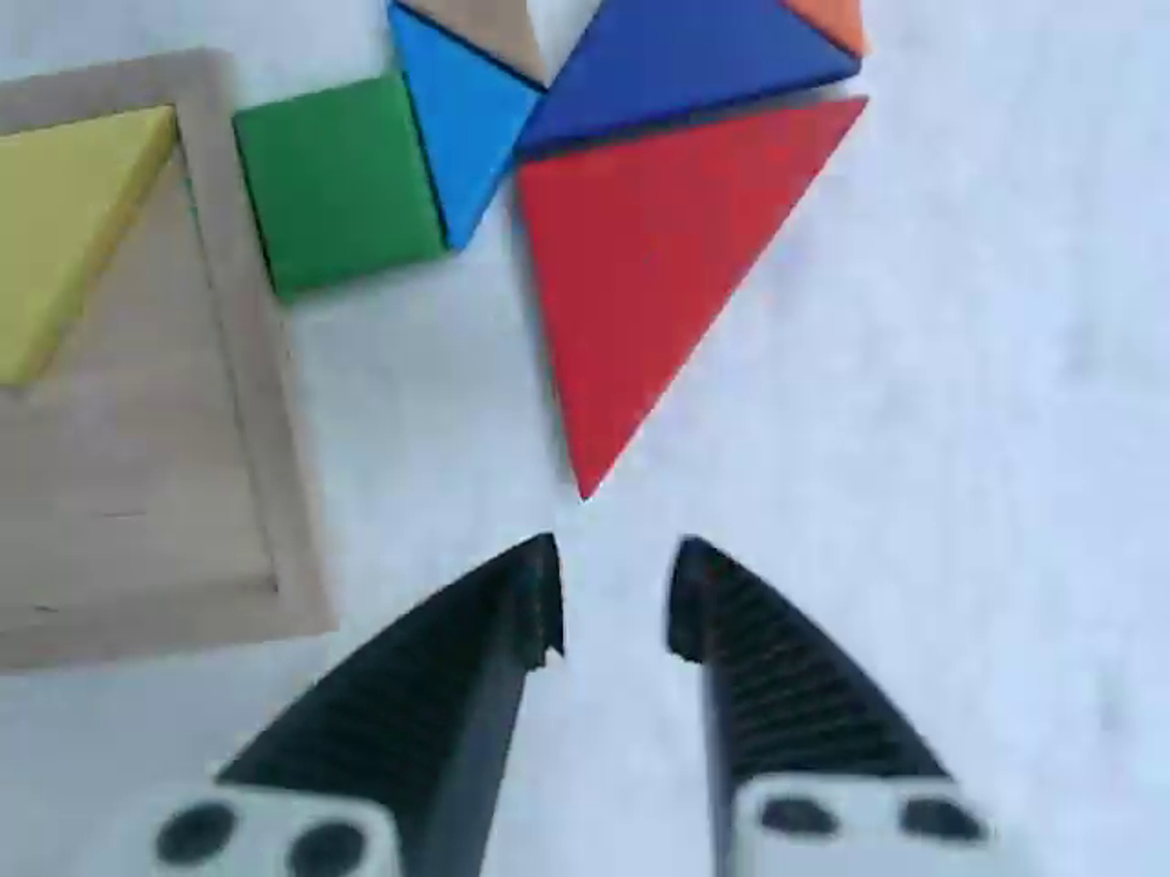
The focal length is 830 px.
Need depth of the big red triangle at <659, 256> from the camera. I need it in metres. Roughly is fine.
0.17 m

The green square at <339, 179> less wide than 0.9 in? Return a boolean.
false

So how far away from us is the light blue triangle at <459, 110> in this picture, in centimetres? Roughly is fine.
17 cm

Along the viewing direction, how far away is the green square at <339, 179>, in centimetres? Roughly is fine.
17 cm

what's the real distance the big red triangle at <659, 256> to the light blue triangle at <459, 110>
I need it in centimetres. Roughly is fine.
5 cm

